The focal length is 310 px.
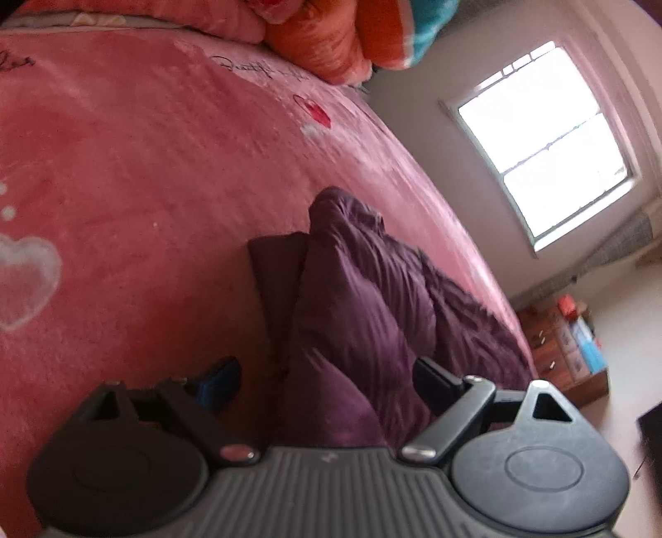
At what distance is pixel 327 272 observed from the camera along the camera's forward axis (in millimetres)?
147

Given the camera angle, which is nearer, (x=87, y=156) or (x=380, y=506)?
(x=380, y=506)

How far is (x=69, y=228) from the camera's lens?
0.100 m

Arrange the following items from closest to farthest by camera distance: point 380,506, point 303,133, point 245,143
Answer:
1. point 380,506
2. point 245,143
3. point 303,133

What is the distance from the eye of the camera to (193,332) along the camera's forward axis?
0.436 feet

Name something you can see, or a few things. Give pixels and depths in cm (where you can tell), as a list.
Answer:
- window (546, 145)
- pink bedspread (145, 166): 15.4 cm
- purple puffy jacket (364, 298)

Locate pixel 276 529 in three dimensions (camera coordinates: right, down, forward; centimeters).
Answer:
(-0.9, 4.0, 3.9)

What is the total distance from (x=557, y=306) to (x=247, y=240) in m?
2.538

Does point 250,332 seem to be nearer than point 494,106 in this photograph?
Yes

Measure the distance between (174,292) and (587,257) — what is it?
9.318 feet

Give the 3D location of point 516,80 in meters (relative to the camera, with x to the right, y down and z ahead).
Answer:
(1.437, -1.593, 1.615)

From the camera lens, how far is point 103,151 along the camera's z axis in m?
0.131

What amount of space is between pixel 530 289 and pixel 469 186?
1007mm

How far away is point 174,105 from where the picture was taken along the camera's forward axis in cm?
20.1

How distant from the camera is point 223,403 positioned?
11.0 cm

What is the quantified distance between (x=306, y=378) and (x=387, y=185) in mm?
464

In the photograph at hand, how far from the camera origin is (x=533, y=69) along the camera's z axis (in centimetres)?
150.8

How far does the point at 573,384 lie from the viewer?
52.85 inches
